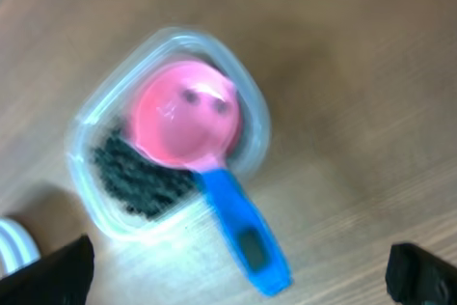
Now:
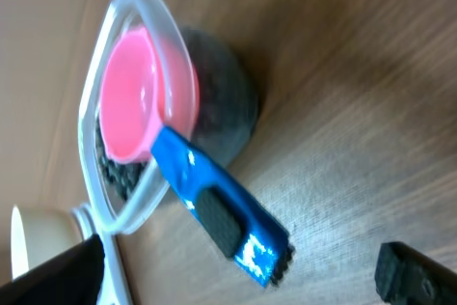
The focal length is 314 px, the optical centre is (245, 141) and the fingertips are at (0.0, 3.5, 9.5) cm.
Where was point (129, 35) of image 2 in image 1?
[200, 66]
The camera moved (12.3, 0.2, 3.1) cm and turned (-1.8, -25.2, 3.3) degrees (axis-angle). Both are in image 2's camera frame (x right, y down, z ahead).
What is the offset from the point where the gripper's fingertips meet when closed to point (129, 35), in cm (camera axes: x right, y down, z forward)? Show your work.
Same point in image 1: (200, 66)
Lens distortion: small
Corrected for the turn = (200, 66) rotated by (1.8, 25.2, -3.3) degrees = (337, 51)
Parallax in x = 337 - 129 = 208 px
Pixels from centre = 337 - 245 = 92 px
Depth = (focal length · move right - pixels from centre · move ahead) / parallax = (314 · 12.3 - 92 · 3.1) / 208 = (3862.2 - 285.2) / 208 = 3577 / 208 = 17.2 cm
Right of the camera = (x - centre x) · depth / focal length = (129 - 245) · 17.2 / 314 = -6.4 cm
Down from the camera = (y - centre y) · depth / focal length = (35 - 141) · 17.2 / 314 = -5.8 cm
Offset = (right, down, depth) - fingertips = (-6.4, -5.8, 17.2) - (0.0, 3.5, 9.5) = (-6.4, -9.3, 7.7) cm
Is that point where the fingertips would close? no
